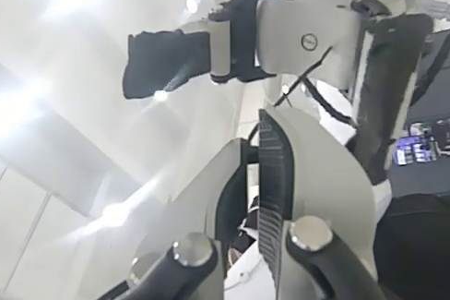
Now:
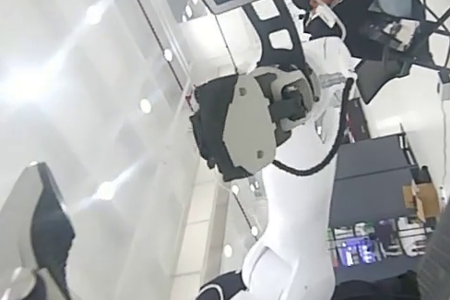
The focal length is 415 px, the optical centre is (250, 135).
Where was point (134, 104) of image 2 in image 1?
[180, 4]
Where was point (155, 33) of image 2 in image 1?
out of view
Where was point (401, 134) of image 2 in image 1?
out of view
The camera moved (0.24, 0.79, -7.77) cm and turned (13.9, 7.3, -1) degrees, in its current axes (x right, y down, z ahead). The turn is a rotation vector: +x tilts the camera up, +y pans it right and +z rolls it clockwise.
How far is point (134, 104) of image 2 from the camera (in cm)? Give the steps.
Match in image 1: (180, 4)
Lens distortion: small
With the camera's turn undone = (180, 4) rotated by (-13.9, -7.3, 1) degrees = (130, 105)
Parallax in x = 130 - 134 = -4 px, too small to triangulate
Depth by eye ≈ 560.1 cm
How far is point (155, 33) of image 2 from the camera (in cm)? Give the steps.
Match in image 1: out of view, so can't triangulate
Depth by eye ≈ 649.0 cm
